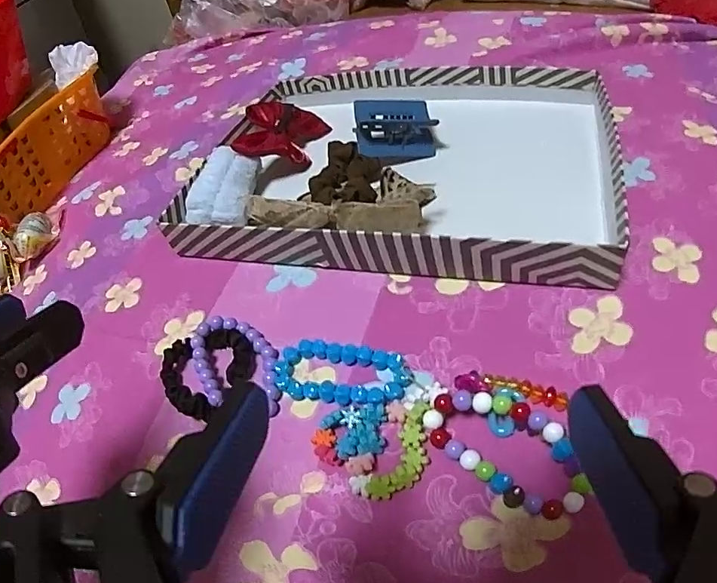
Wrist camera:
- camera to the surface at 536,234 distance pls
Tell me briefly.
- The surface at 536,234 sits about 277 mm away.
- Which has the larger depth value, the surface at 180,546 or the surface at 432,334? Tell me briefly.
- The surface at 432,334, I'd say.
- Estimate, in the real 3D scene, the distance from the surface at 180,546 to the surface at 246,345. Tell me briefly.
- Close to 200 mm.
- Check whether the distance from the camera to the surface at 67,493 is below 200 mm.
- no
- depth from camera for the surface at 310,348
Tell me briefly.
- Its depth is about 260 mm.
- So which is further, the surface at 209,524 or the surface at 246,345? Tell me briefly.
- The surface at 246,345 lies farther out.
